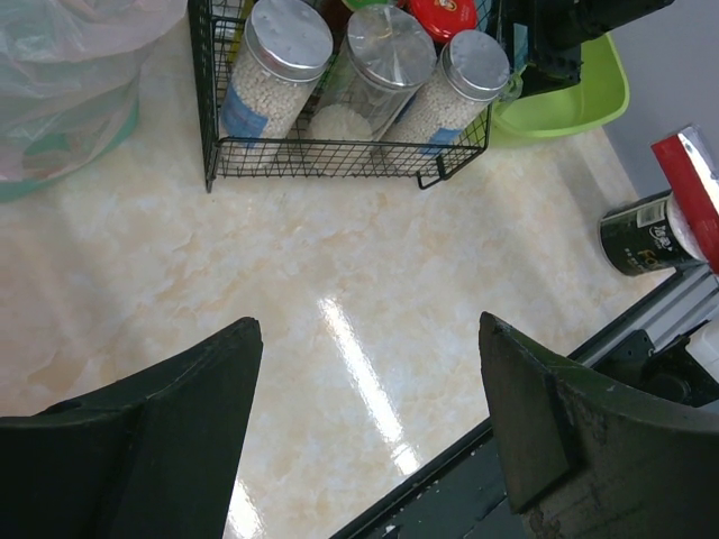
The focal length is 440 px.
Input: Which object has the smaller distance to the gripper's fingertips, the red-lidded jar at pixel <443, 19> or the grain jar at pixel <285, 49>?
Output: grain jar
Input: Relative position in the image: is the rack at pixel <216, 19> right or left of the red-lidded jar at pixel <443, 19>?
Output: left
